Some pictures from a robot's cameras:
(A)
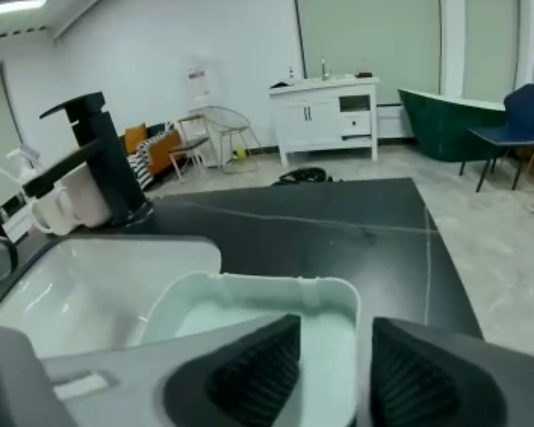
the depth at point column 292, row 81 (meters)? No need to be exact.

2.2 metres

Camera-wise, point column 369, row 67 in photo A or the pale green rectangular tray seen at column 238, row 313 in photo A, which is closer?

the pale green rectangular tray seen at column 238, row 313 in photo A

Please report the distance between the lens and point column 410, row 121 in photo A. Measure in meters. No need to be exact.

1.8 metres

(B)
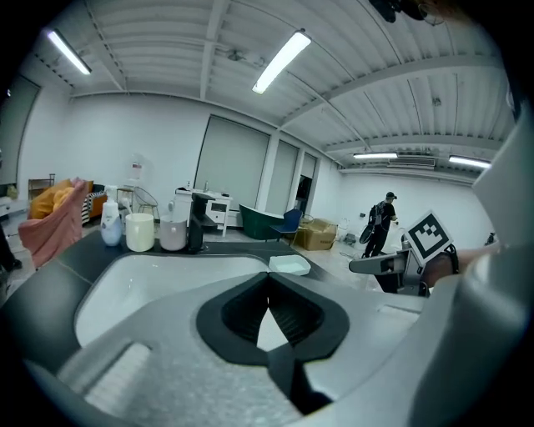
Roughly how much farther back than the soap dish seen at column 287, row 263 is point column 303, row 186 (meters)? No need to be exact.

3.8 metres

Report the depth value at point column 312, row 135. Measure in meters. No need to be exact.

3.2 metres

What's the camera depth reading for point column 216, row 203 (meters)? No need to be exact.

2.3 metres

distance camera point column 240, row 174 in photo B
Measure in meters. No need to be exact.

3.0 metres

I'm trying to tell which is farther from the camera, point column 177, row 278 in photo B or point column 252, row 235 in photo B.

point column 252, row 235 in photo B

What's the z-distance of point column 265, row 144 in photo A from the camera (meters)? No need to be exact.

2.8 metres

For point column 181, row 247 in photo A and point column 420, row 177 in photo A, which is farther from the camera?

point column 420, row 177 in photo A

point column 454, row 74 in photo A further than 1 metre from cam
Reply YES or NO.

YES

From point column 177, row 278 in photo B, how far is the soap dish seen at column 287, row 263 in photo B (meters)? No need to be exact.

0.3 metres

